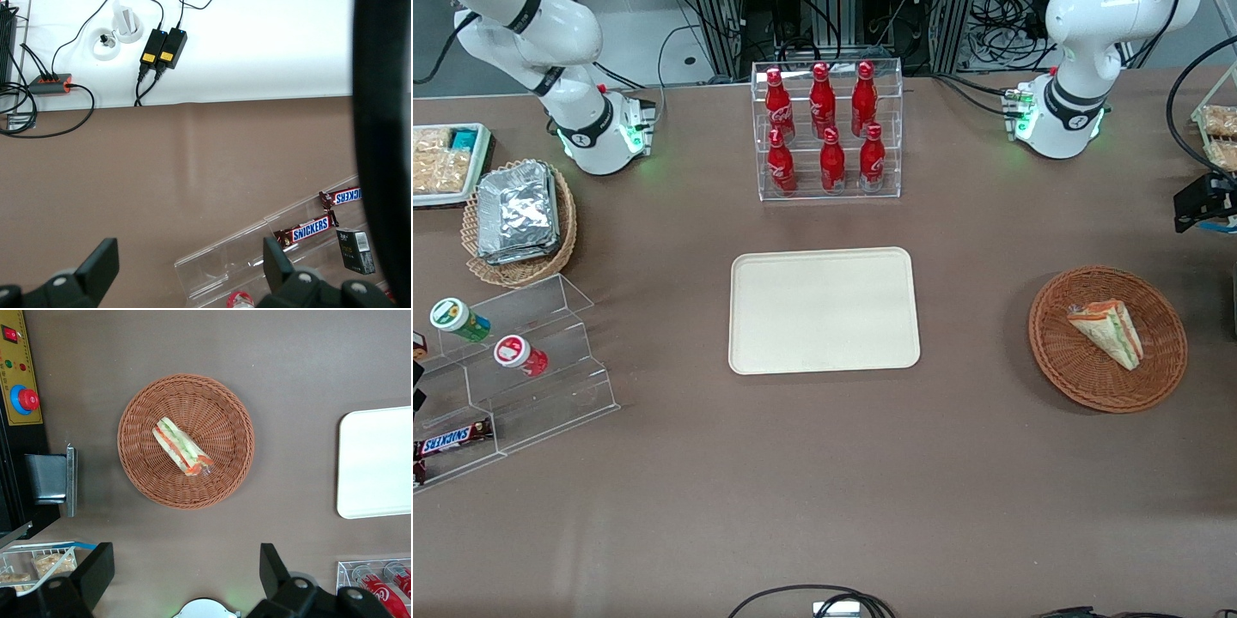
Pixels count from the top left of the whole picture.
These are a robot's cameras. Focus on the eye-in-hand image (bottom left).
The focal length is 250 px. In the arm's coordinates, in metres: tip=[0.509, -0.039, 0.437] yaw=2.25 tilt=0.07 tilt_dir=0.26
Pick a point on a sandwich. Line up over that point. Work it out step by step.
Sandwich: at (181, 446)
Where the gripper would land: (205, 453)
Error right in the picture ≈ -0.045 m
Error up in the picture ≈ 0.019 m
Picture right, in the arm's axes = (cos(yaw), sin(yaw)) = (cos(2.25), sin(2.25)) = (-0.628, 0.778)
Picture up, in the arm's axes = (-sin(yaw), cos(yaw)) = (-0.778, -0.628)
Move = error right × picture right + error up × picture up = -0.045 × (-0.628, 0.778) + 0.019 × (-0.778, -0.628) = (0.013, -0.047) m
Target = tip + move = (0.509, -0.039) + (0.013, -0.047) = (0.522, -0.086) m
Distance to move = √(0.013² + (-0.047)²) = 0.049 m
Lined up before moving (within 0.02 m)? 0.049 ≥ 0.02, so no
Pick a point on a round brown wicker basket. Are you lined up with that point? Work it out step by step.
Round brown wicker basket: at (141, 484)
Where the gripper would land: (205, 453)
Error right in the picture ≈ -0.144 m
Error up in the picture ≈ -0.074 m
Picture right, in the arm's axes = (cos(yaw), sin(yaw)) = (cos(2.25), sin(2.25)) = (-0.628, 0.778)
Picture up, in the arm's axes = (-sin(yaw), cos(yaw)) = (-0.778, -0.628)
Move = error right × picture right + error up × picture up = -0.144 × (-0.628, 0.778) + (-0.074) × (-0.778, -0.628) = (0.148, -0.066) m
Target = tip + move = (0.509, -0.039) + (0.148, -0.066) = (0.657, -0.105) m
Distance to move = √(0.148² + (-0.066)²) = 0.162 m
Lined up (within 0.02 m)? 0.162 ≥ 0.02, so no
